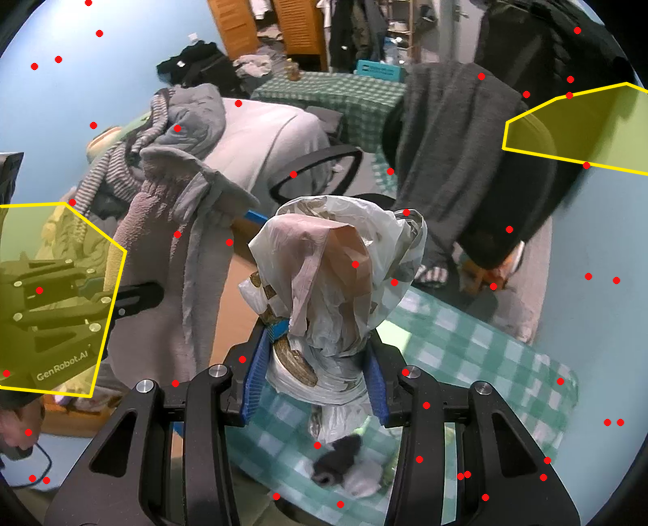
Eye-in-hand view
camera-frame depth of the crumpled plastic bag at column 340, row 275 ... 8 centimeters
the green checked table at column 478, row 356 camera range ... 30 centimeters
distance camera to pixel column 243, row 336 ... 38 centimeters
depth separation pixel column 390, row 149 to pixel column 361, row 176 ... 84 centimeters
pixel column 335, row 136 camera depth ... 140 centimeters
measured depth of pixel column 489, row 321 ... 38 centimeters
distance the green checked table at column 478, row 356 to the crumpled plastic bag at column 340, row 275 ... 36 centimeters
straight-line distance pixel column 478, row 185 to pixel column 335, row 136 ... 117 centimeters
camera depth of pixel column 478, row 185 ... 42 centimeters
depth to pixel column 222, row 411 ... 6 centimeters
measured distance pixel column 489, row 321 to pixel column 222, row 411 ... 49 centimeters
